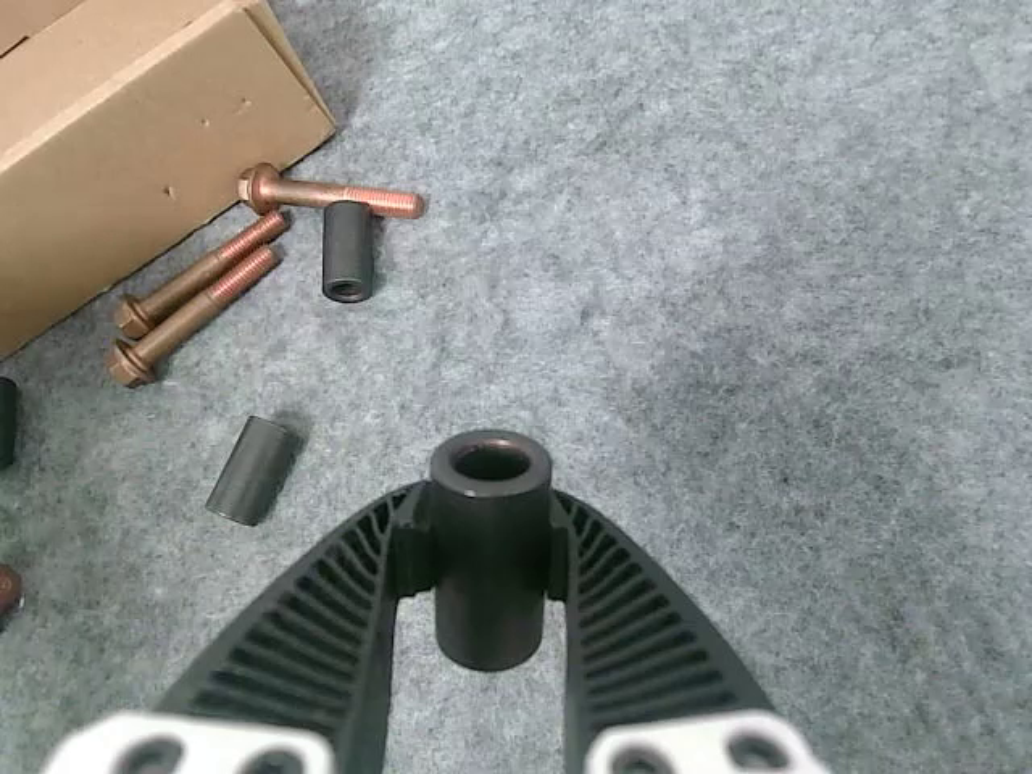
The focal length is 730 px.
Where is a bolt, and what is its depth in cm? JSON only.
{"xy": [137, 315], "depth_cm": 27.7}
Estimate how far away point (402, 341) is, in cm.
26.0
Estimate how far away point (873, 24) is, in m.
0.247
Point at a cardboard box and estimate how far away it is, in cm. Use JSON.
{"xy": [137, 104], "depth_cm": 24.4}
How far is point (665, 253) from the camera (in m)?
0.242
